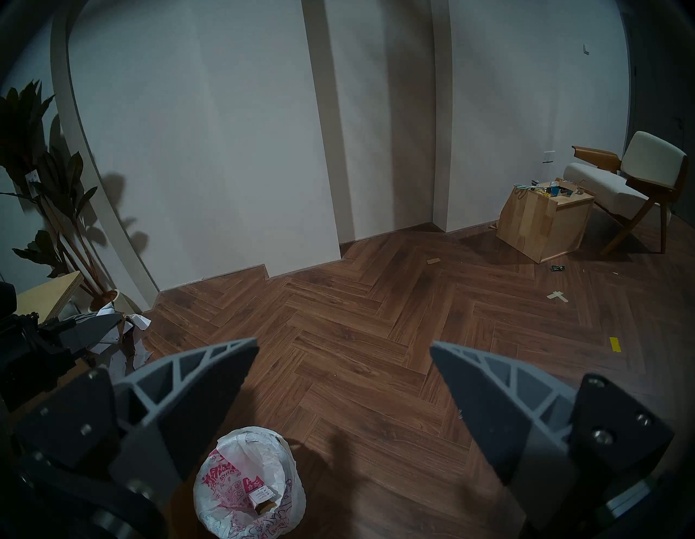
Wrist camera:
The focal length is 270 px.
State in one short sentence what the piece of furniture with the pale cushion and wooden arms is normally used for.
It is normally used for sitting on.
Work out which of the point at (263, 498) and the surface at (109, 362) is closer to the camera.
the surface at (109, 362)
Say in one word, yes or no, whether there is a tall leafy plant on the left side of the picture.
Yes
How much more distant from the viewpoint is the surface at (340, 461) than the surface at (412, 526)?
about 0.18 m
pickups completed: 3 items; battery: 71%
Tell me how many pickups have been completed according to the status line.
3 items
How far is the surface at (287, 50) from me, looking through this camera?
about 1.10 m
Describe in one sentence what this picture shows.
Two dark gripper fingers reach into a dim room with a herringbone wood floor, pale walls, a plant, a bin lined with a plastic bag, a small wooden cabinet and an armchair.
